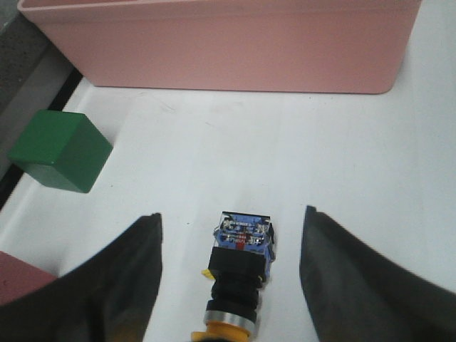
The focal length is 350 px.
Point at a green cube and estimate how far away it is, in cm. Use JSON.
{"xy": [60, 149], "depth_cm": 26.5}
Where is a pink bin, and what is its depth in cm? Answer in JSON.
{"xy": [268, 45], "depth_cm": 26.1}
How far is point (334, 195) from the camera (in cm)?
24.6
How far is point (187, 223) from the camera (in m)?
0.261
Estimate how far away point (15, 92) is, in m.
0.305
